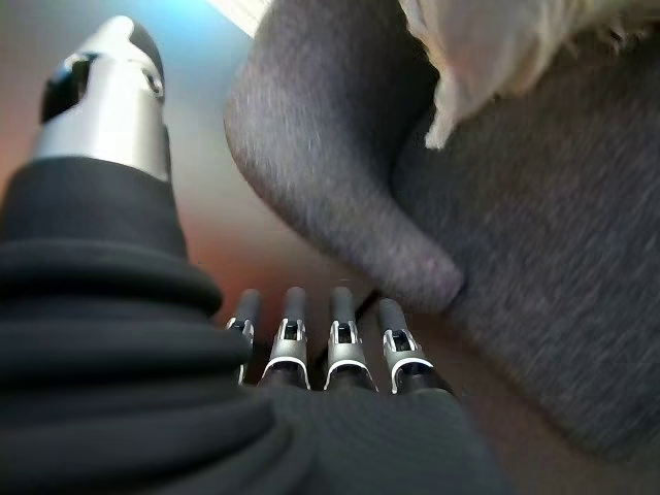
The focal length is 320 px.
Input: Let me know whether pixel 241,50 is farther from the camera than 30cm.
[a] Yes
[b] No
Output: a
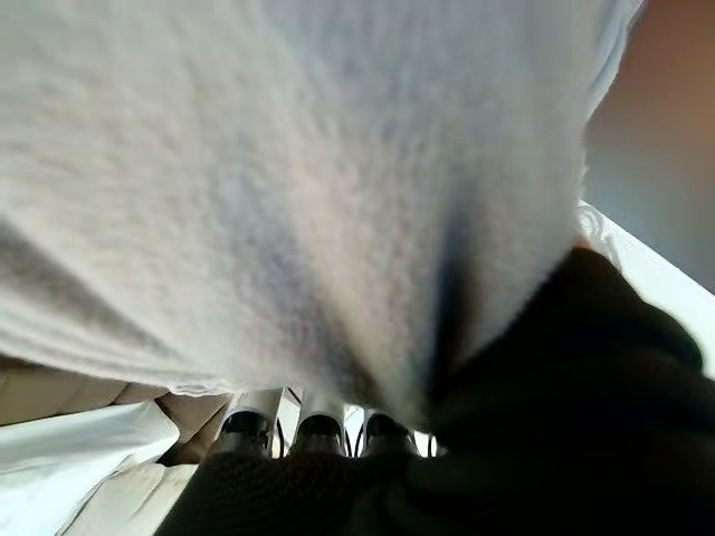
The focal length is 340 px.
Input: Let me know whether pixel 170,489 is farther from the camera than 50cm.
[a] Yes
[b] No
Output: a
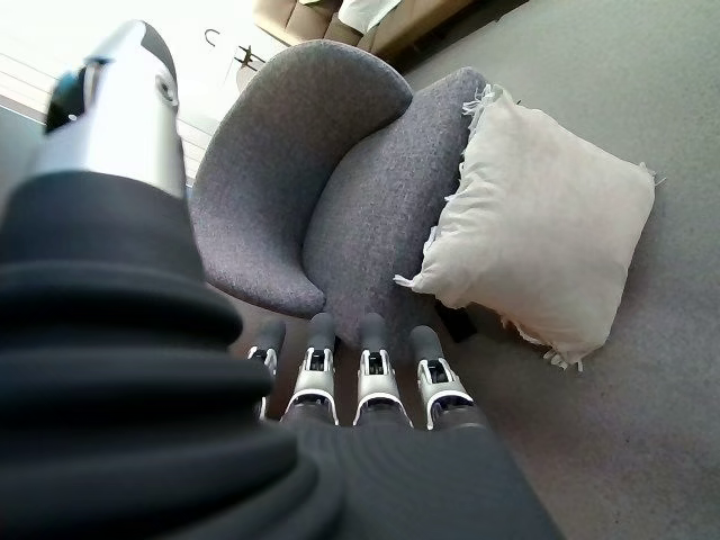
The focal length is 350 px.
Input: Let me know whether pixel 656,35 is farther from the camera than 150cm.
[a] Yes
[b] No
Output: b
